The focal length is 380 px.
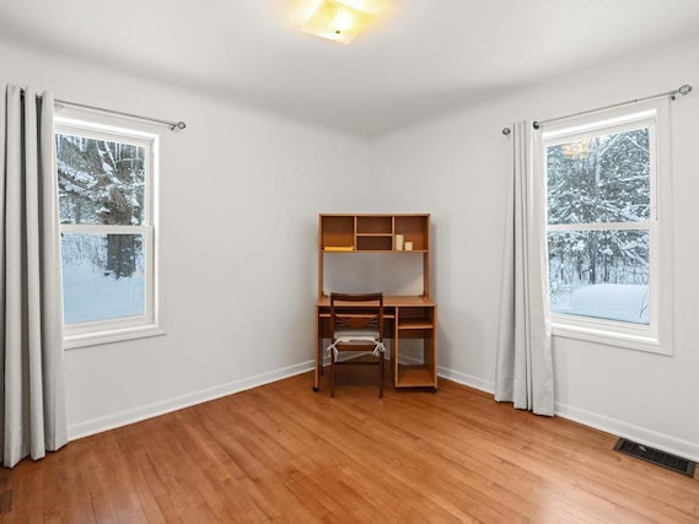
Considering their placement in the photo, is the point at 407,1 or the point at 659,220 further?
the point at 659,220

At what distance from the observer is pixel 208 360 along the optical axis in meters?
3.18

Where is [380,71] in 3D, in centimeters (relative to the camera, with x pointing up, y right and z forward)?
(137, 22, 270)

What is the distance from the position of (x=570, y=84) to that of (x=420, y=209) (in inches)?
63.4

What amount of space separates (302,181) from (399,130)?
1.19m

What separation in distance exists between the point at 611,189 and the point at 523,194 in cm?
57

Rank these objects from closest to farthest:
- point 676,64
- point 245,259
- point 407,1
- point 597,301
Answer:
1. point 407,1
2. point 676,64
3. point 597,301
4. point 245,259

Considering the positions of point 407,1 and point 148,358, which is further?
point 148,358

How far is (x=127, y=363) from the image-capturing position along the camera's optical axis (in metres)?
2.78

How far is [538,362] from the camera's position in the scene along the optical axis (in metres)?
2.84

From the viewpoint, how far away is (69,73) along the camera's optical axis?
2.49 m

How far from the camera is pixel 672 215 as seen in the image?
233 centimetres

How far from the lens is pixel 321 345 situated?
3510 millimetres

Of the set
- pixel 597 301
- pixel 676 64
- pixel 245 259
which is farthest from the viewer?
pixel 245 259

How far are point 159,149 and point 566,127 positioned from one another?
121 inches

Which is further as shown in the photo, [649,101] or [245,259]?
[245,259]

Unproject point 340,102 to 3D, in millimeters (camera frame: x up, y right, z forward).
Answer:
(1389, -74, 3272)

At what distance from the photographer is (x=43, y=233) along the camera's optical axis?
233 centimetres

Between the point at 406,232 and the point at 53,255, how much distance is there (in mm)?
2865

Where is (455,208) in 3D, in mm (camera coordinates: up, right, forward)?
(511, 1000, 3546)

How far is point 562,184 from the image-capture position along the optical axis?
9.71 feet

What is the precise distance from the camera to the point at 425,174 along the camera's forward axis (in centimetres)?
379

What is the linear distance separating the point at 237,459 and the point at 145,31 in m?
2.60
